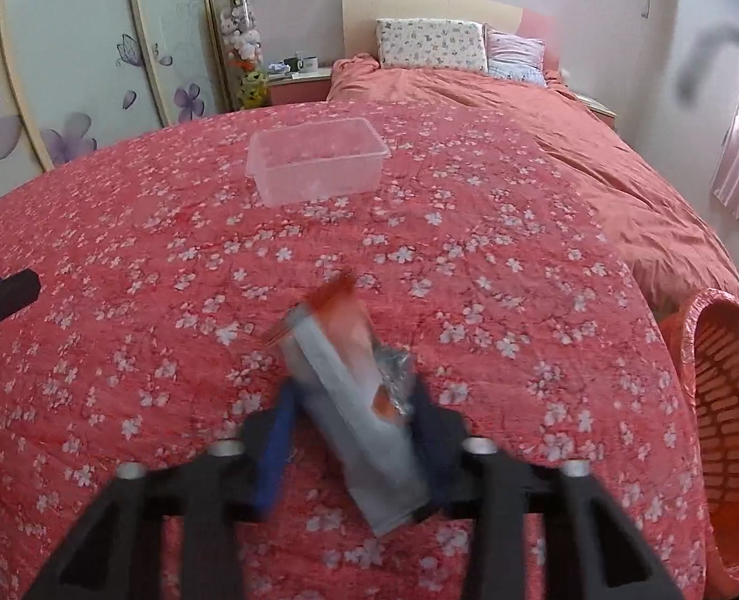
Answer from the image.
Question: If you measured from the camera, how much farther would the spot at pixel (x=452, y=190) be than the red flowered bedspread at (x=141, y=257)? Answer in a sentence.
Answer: The depth of the spot at pixel (x=452, y=190) minus the depth of the red flowered bedspread at (x=141, y=257) comes out to 1.6 inches.

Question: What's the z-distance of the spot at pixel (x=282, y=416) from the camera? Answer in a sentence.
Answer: From where the picture was taken, the spot at pixel (x=282, y=416) is about 3.7 inches away.

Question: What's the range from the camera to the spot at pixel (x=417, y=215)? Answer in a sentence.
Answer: The distance from the camera to the spot at pixel (x=417, y=215) comes out to 7.9 inches.

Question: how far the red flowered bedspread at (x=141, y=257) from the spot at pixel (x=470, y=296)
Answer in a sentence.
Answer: The real-world distance between the red flowered bedspread at (x=141, y=257) and the spot at pixel (x=470, y=296) is approximately 8.1 inches.

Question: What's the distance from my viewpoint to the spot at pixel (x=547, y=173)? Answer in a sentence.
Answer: Along the camera's viewing axis, the spot at pixel (x=547, y=173) is 9.9 inches out.

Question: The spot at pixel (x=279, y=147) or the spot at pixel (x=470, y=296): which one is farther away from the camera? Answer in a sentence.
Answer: Of the spot at pixel (x=279, y=147) and the spot at pixel (x=470, y=296), the one farther from the camera is the spot at pixel (x=279, y=147).

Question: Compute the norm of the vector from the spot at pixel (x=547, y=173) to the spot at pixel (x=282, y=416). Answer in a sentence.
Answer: The spot at pixel (x=282, y=416) lies at a distance from the spot at pixel (x=547, y=173) of about 11.3 inches.

